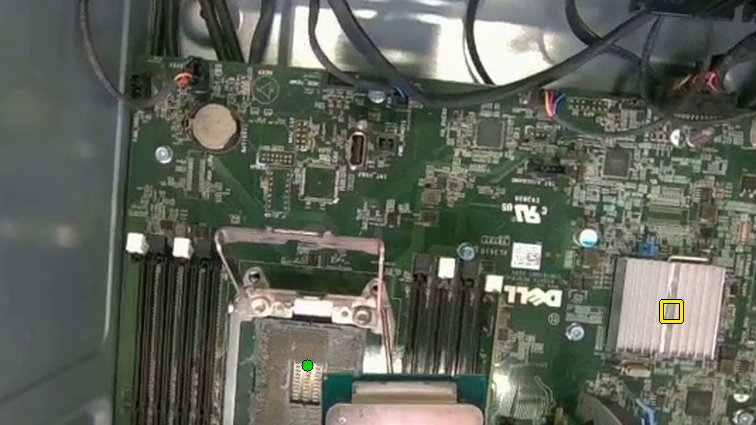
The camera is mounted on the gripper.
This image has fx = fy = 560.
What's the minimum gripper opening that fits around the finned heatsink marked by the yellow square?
About 4.7 cm.
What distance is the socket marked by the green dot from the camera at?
About 25.9 cm.
